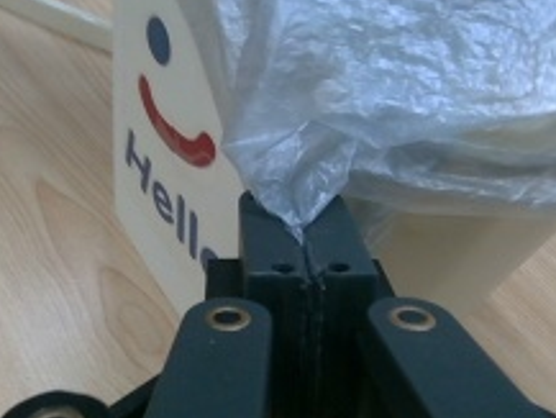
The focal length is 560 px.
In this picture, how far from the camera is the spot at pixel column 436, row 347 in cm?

~6.7 cm

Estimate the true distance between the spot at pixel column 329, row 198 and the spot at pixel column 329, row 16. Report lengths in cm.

~3.3 cm

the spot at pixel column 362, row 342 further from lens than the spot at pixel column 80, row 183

no

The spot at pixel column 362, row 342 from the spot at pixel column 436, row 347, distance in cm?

~1.1 cm

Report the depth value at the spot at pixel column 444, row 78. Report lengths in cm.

~9.9 cm

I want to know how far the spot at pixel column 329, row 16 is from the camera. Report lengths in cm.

~10.0 cm

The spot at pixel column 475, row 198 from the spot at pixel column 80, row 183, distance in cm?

~20.3 cm

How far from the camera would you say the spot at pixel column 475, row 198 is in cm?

~10.0 cm

